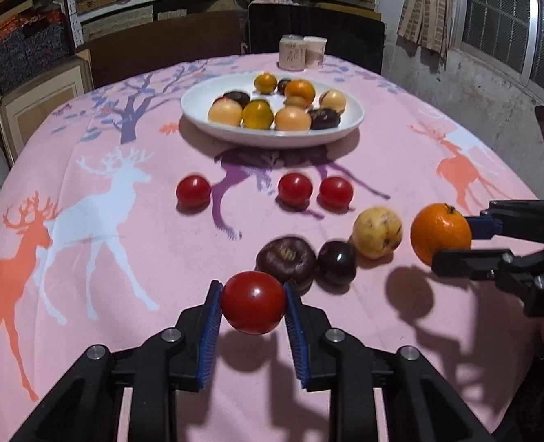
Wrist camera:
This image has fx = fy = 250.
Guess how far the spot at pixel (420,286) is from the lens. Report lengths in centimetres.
17cm
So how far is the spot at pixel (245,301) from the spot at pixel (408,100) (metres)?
0.57m
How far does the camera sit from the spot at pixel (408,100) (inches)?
18in
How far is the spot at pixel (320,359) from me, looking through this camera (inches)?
3in
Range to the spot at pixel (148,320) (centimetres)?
14cm
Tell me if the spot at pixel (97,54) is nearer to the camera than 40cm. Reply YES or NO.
NO
